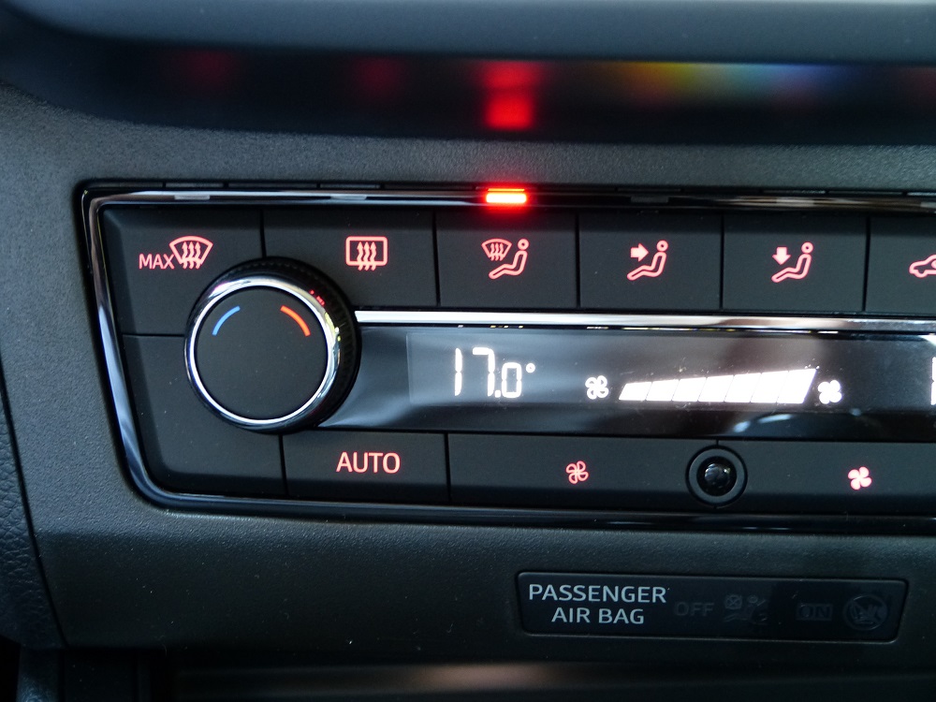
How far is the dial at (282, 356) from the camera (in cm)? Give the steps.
Edges: (185, 345), (359, 345)
Real span ≈ 3.0 cm
Span in pixels = 359 - 185 = 174 px
Focal length ≈ 2220 px
Depth = focal length · real span / span in pixels = 2220 · 3.0 / 174 = 38.3 cm
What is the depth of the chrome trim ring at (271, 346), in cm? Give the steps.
Edges: (185, 346), (357, 346)
Real span ≈ 3.0 cm
Span in pixels = 357 - 185 = 172 px
Depth = focal length · real span / span in pixels = 2220 · 3.0 / 172 = 38.7 cm
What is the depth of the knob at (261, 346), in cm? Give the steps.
Edges: (184, 345), (359, 345)
Real span ≈ 3.0 cm
Span in pixels = 359 - 184 = 175 px
Depth = focal length · real span / span in pixels = 2220 · 3.0 / 175 = 38.1 cm
